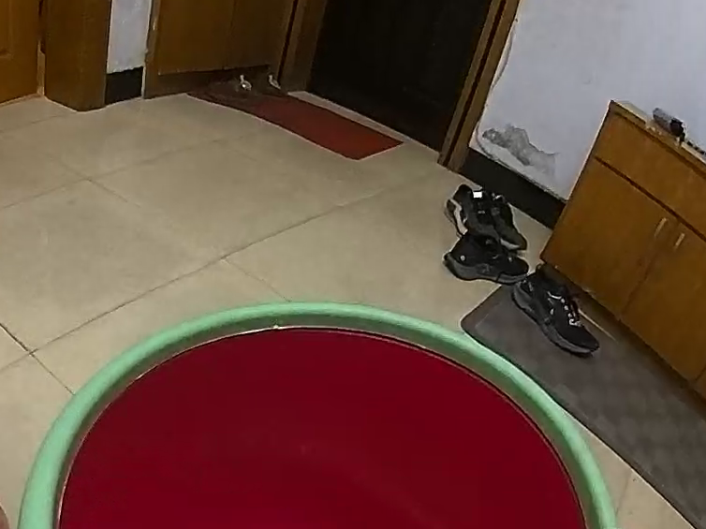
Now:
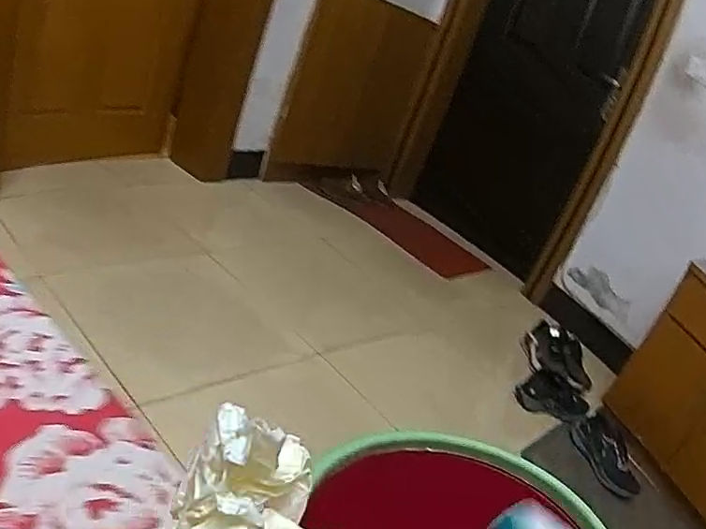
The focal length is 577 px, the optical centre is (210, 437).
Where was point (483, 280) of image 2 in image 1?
[395, 156]
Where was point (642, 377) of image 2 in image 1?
[580, 228]
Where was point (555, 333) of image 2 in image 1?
[479, 196]
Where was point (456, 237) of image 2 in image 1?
[359, 118]
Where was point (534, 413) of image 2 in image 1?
[469, 280]
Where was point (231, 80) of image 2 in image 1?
[91, 4]
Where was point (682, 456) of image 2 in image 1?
[637, 304]
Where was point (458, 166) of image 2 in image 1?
[350, 47]
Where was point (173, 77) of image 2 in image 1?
[33, 14]
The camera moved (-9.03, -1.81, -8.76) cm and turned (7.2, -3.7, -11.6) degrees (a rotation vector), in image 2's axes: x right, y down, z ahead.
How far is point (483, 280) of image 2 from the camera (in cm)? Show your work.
Same point in image 1: (395, 156)
Lens distortion: too large to triangulate
Depth by eye ≈ 204.2 cm
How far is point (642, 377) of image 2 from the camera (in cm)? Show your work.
Same point in image 1: (580, 228)
Lens distortion: too large to triangulate
Depth by eye ≈ 132.7 cm
